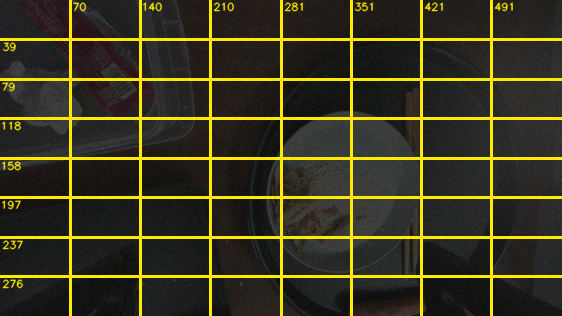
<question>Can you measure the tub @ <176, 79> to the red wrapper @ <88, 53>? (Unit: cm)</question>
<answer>approx. 7.8 centimetres</answer>
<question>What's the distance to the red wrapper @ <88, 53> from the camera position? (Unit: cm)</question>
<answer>approx. 25.8 centimetres</answer>
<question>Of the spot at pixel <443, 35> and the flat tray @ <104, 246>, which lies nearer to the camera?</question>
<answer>the flat tray @ <104, 246></answer>
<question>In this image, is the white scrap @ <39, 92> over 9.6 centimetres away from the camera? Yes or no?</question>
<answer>yes</answer>
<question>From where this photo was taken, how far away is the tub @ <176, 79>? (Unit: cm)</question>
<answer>approx. 29.2 centimetres</answer>
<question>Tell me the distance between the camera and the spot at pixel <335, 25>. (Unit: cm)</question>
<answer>approx. 32.8 centimetres</answer>
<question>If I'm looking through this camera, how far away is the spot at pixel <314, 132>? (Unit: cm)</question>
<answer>approx. 32.7 centimetres</answer>
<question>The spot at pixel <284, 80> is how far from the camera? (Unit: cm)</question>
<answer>approx. 32.2 centimetres</answer>
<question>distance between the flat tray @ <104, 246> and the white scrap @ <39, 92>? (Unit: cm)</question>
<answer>approx. 16.3 centimetres</answer>
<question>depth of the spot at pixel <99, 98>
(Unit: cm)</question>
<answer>approx. 26.2 centimetres</answer>
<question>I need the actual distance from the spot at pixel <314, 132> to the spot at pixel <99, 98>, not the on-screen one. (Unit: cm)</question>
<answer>approx. 21.7 centimetres</answer>
